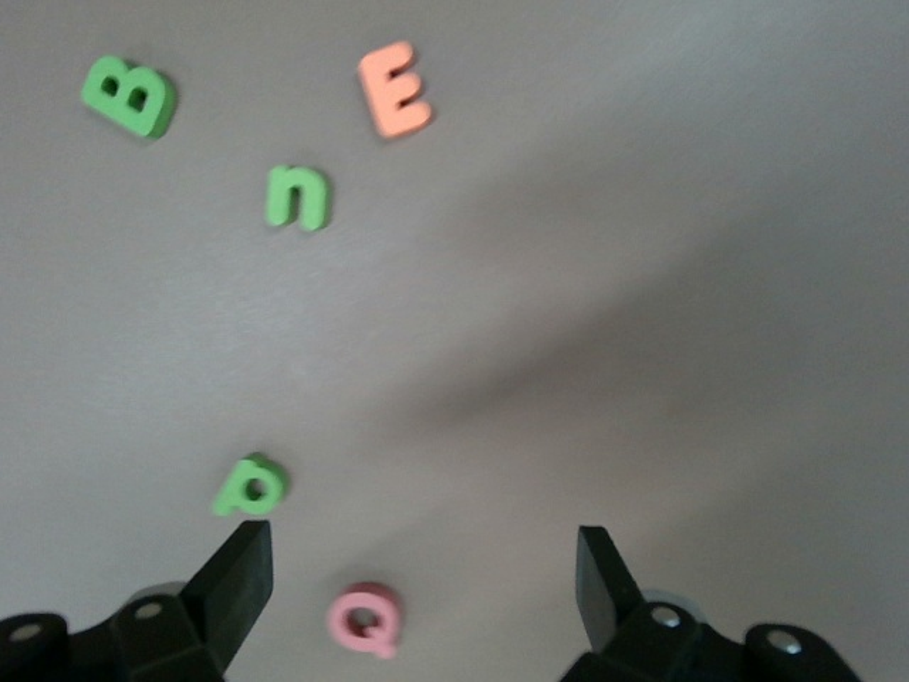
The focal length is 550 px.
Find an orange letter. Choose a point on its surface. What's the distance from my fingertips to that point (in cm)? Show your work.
Where the fingertips would meet: pixel (424, 555), depth ≈ 16.4 cm
Orange letter: pixel (389, 88), depth ≈ 21.7 cm
Ahead = object depth - fingertip depth = 21.7 - 16.4 = 5.3 cm
Right of the fingertips ≈ -1.7 cm
Down from the fingertips ≈ -16.4 cm
Straight-line distance = √(ahead² + right² + down²) = √(5.3² + (-1.7)² + (-16.4)²) = 17.3 cm
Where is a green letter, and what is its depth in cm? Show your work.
Pixel: (137, 98)
Opposite edges: (116, 123), (144, 67)
Apparent span = √((144 - 116)² + (123 - 67)²) = 63 px
Actual span ≈ 2.5 cm
Distance = focal length × actual span / apparent span = 550 × 2.5 / 63 = 21.8 cm
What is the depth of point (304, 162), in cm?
23.1
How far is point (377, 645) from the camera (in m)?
0.265
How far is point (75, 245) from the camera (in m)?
0.239
